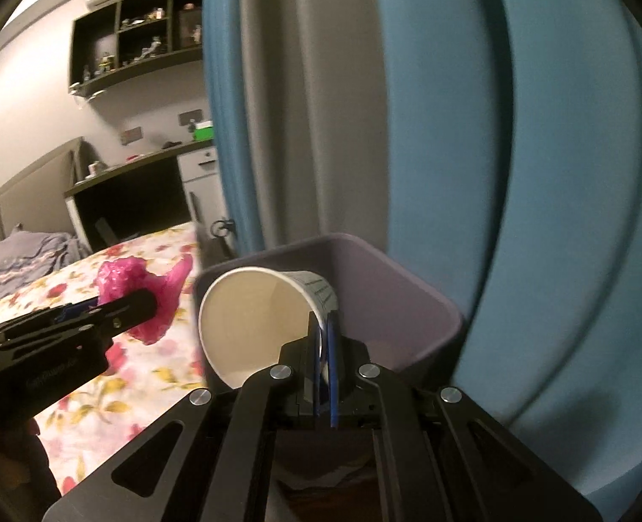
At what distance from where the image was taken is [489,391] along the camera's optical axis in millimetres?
173

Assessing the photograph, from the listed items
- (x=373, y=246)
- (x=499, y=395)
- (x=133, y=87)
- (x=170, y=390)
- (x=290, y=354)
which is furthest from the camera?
(x=133, y=87)

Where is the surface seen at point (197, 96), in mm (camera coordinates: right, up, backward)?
(-864, 1139, -1412)

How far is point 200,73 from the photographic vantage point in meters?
1.33

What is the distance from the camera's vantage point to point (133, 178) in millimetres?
1180

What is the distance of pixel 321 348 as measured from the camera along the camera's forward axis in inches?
3.90

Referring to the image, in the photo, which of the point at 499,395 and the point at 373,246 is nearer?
the point at 499,395

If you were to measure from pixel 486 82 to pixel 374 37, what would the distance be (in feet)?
0.50

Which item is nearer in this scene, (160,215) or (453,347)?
(453,347)

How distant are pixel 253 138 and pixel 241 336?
335 millimetres

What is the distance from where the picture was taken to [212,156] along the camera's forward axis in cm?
117.7

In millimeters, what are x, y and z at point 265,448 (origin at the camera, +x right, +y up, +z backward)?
(-14, -48, -53)

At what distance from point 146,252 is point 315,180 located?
0.38m

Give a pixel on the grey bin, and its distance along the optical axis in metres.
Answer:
[387, 294], 0.310 metres

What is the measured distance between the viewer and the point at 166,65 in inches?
44.98

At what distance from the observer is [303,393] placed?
7.5 cm

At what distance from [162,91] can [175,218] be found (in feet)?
3.12

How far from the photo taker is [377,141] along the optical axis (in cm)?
26.9
